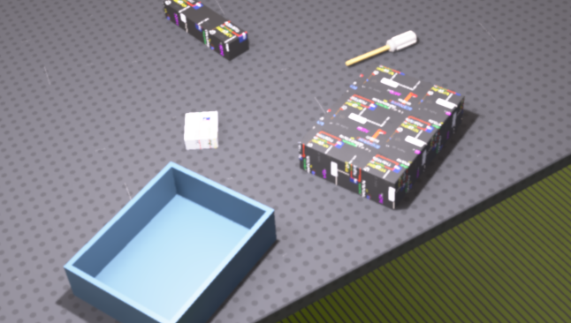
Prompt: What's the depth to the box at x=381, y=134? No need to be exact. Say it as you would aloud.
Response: One hundred thirty-three centimetres.

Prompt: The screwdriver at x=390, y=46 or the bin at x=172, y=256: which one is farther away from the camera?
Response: The screwdriver.

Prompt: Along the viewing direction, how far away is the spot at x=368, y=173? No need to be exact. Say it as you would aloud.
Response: One hundred twenty-eight centimetres.

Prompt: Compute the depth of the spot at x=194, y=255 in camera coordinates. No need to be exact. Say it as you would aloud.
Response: One hundred twenty-six centimetres.

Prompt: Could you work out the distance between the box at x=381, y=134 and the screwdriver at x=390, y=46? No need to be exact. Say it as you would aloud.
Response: Twenty-seven centimetres.

